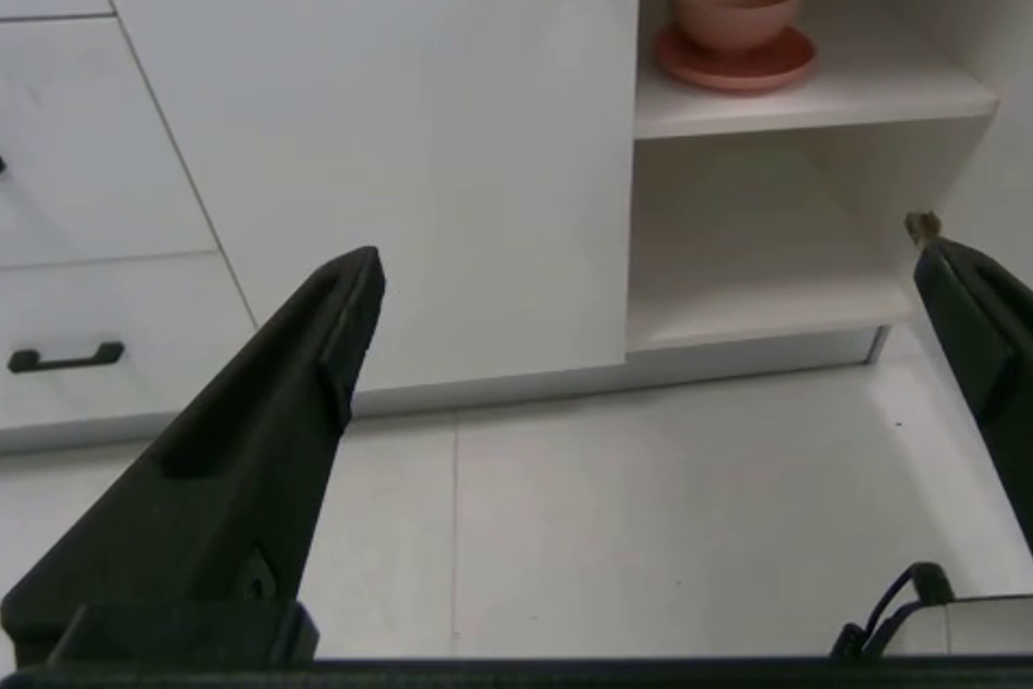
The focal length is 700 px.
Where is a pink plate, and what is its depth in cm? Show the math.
Pixel: (763, 70)
Opposite edges: (657, 58), (813, 61)
Span in the image = √((813 - 657)² + (61 - 58)²) = 156 px
Real span ≈ 15.9 cm
Depth = focal length · real span / span in the image = 700 · 15.9 / 156 = 71.3 cm
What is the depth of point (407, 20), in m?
0.55
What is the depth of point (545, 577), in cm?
75.4
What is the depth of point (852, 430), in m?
0.89
